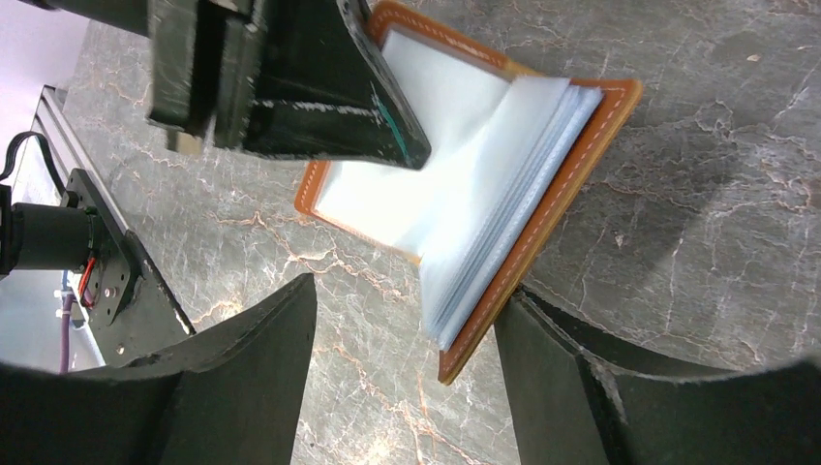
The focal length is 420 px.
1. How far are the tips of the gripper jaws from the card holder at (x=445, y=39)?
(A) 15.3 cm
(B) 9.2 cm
B
